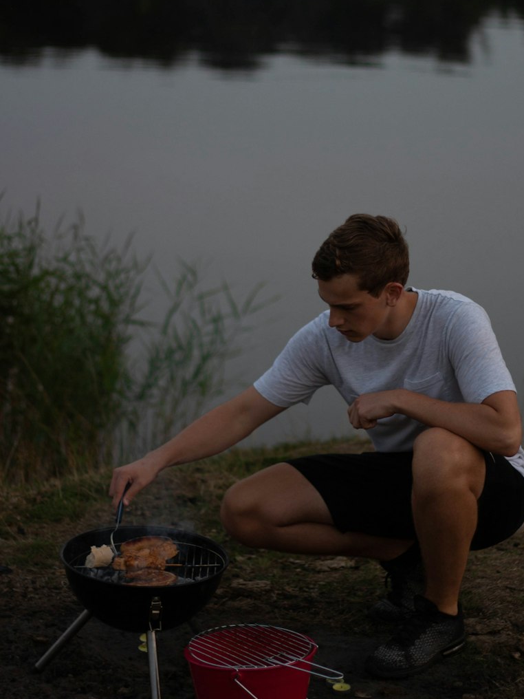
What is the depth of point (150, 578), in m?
3.070
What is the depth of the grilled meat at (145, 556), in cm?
322.9
